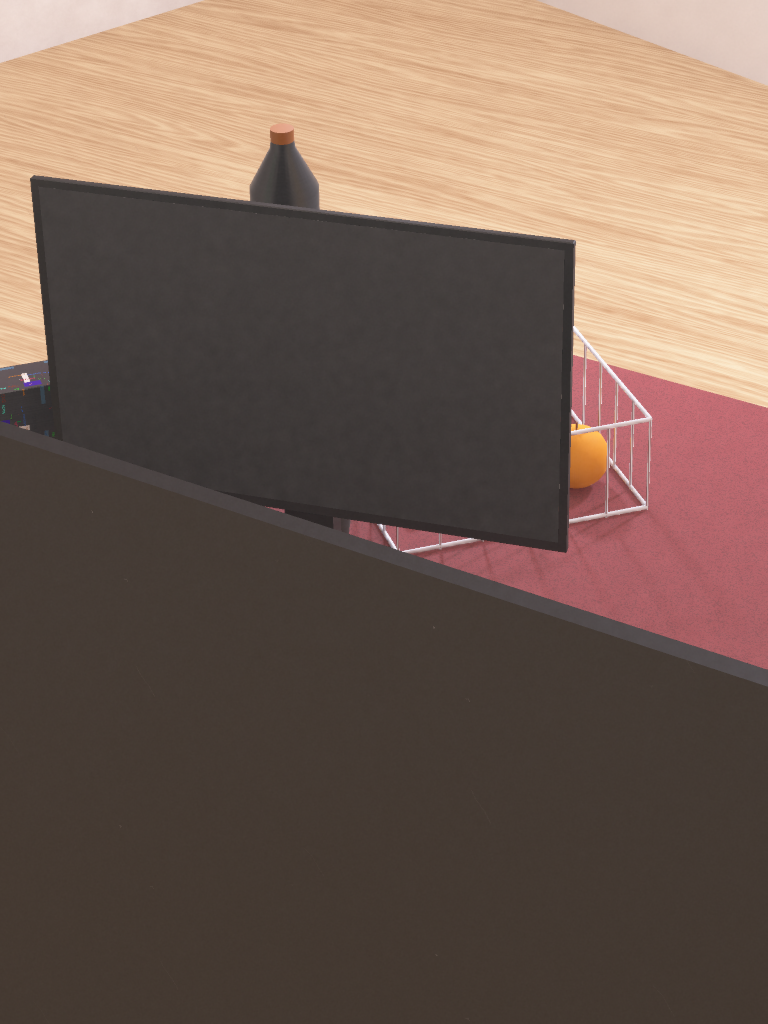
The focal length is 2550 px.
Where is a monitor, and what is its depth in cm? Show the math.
Position in the image: (314, 357)
Opposite edges: (45, 335), (571, 399)
Span in pixels = √((571 − 45)² + (399 − 335)²) = 530 px
Real span ≈ 57.0 cm
Distance = focal length × real span ÷ span in pixels = 2550 × 57.0 ÷ 530 = 274.2 cm
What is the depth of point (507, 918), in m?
2.19
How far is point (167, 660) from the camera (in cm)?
227.5
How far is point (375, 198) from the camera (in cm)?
537.5
